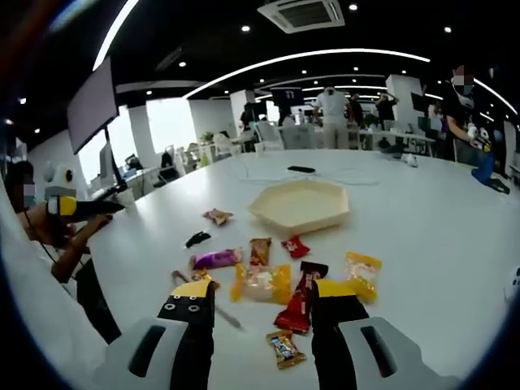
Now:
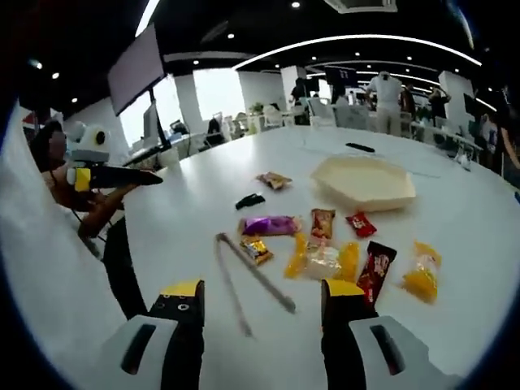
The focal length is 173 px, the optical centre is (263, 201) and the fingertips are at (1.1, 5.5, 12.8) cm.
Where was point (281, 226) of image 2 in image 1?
[223, 259]
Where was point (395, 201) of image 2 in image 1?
[328, 219]
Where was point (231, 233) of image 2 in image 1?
[183, 269]
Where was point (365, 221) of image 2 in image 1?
[298, 243]
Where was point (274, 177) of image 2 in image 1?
[217, 214]
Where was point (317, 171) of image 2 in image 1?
[253, 204]
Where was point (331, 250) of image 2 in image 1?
[266, 274]
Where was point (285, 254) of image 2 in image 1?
[229, 282]
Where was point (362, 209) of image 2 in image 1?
[297, 232]
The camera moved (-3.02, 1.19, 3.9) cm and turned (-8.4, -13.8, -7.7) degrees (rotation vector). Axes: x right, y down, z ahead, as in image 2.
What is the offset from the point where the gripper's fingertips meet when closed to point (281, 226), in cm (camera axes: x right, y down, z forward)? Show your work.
Same point in image 1: (223, 259)
Lens distortion: too large to triangulate
Depth by eye ≈ 22.1 cm
Right of the camera = (x − centre x) × depth / focal length = (281 − 263) × 22.1 / 173 = 2.3 cm
Down from the camera = (y − centre y) × depth / focal length = (226 − 201) × 22.1 / 173 = 3.2 cm
From the fingertips = (right, down, depth) − fingertips = (2.3, 3.2, 22.1) − (1.1, 5.5, 12.8) = (1.2, -2.3, 9.3) cm
Between the fingers? no
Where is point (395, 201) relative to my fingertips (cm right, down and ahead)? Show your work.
Same point in image 1: (328, 219)
Lens distortion: too large to triangulate
Depth by eye ≈ 19.7 cm
Right of the camera ≈ 19.2 cm
Down from the camera ≈ -0.1 cm
From the fingertips = (right, down, depth) − fingertips = (19.2, -0.1, 19.7) − (1.1, 5.5, 12.8) = (18.1, -5.6, 6.9) cm
Between the fingers? no
